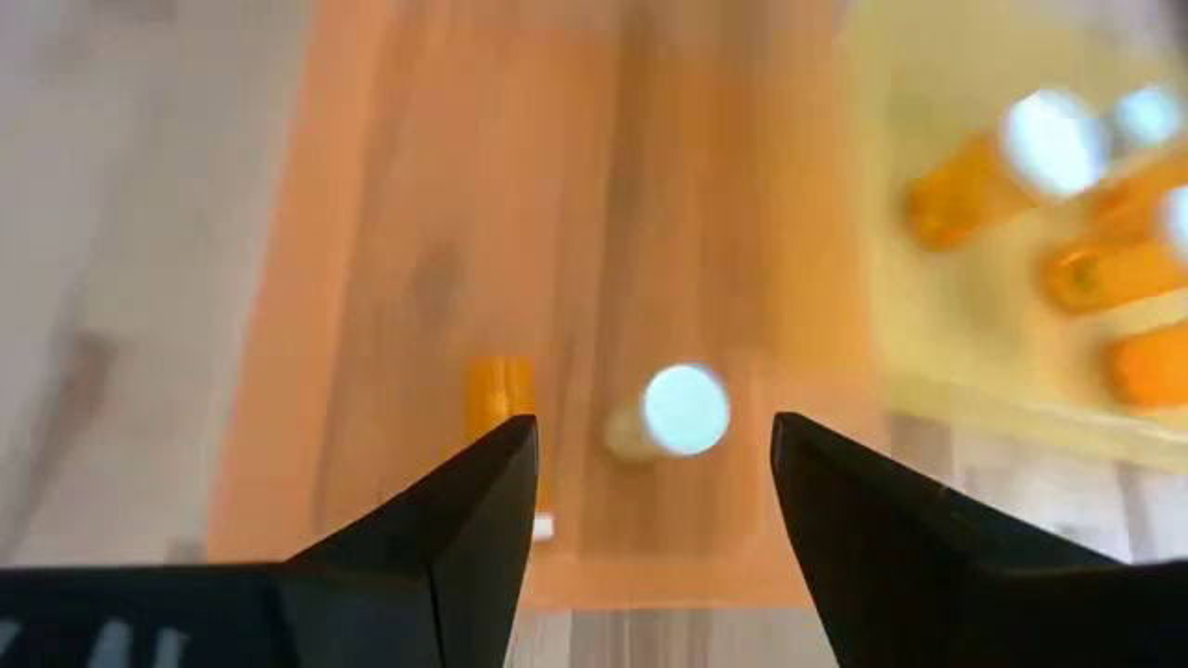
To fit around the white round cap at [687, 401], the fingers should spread 2.5 cm.
